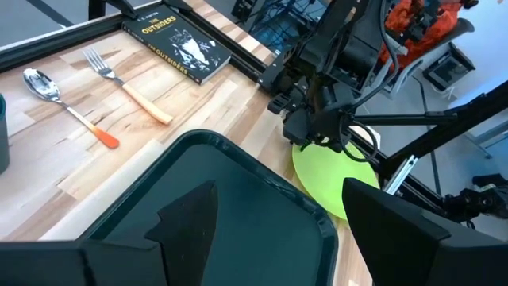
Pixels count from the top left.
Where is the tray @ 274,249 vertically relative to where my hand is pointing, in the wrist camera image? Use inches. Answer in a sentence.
From the hand camera's perspective, the tray @ 274,249 is offset from the gripper centerline by 10.1 in down.
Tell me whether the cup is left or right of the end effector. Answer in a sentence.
For alignment with the cup, the direction of travel is left.
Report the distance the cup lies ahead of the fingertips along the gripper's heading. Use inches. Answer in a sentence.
The fingertips would draw even with the cup after a forward move of 6.8 in.
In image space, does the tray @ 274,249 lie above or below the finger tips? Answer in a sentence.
The tray @ 274,249 appears below the finger tips in the frame.
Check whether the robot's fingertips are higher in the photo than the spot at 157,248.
Yes.
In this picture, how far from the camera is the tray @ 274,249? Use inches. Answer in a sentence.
The camera sees the tray @ 274,249 at a depth of 17.1 in.
